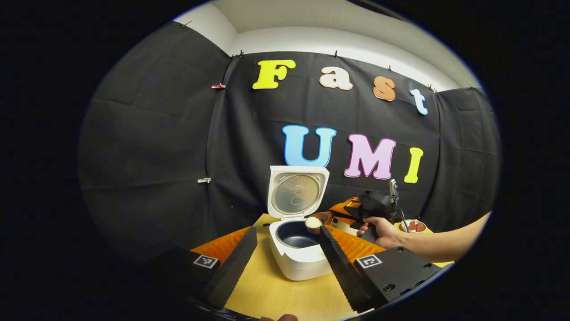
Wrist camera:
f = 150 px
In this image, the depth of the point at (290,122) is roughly eighty-four centimetres.
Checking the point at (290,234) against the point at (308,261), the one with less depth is the point at (308,261).
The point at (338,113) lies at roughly eighty-one centimetres from the camera.
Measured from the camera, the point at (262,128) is eighty-six centimetres away.
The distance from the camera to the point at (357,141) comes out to eighty centimetres.
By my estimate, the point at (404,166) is seventy-two centimetres from the camera.
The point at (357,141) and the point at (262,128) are sixty centimetres apart.
